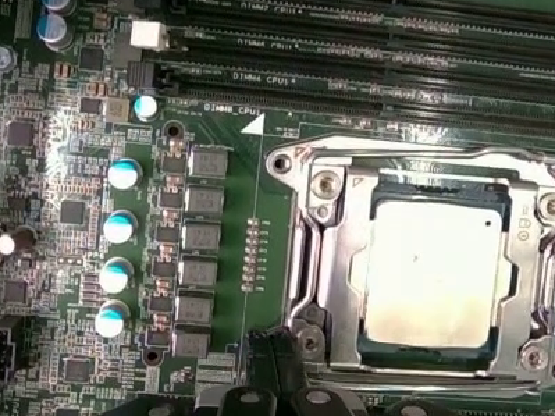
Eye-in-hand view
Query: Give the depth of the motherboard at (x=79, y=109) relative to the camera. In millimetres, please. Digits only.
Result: 154
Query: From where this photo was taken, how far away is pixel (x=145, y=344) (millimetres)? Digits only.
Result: 164
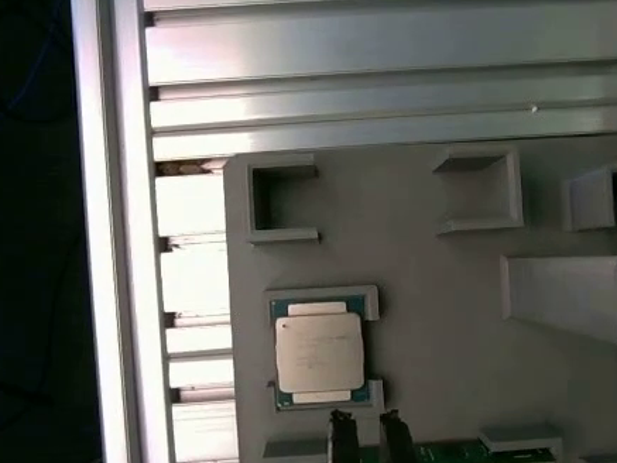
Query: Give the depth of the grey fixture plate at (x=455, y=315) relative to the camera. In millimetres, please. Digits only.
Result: 285
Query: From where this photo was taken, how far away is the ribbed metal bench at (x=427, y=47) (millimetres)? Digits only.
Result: 298
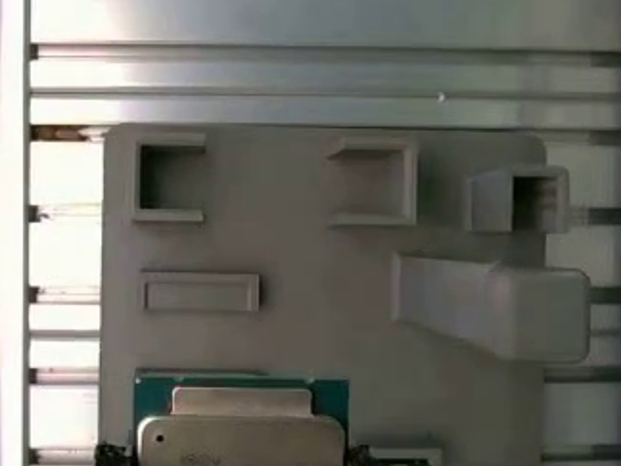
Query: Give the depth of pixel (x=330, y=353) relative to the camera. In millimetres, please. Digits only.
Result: 373
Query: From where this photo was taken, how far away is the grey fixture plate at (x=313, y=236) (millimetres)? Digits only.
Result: 370
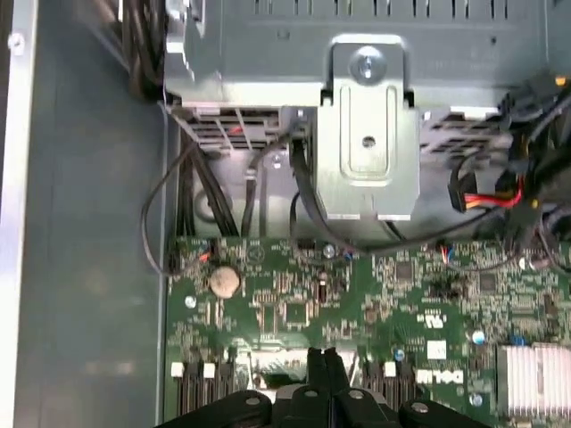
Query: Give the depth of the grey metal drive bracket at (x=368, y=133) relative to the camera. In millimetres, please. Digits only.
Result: 166
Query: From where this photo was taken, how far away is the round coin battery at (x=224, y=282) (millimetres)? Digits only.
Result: 239
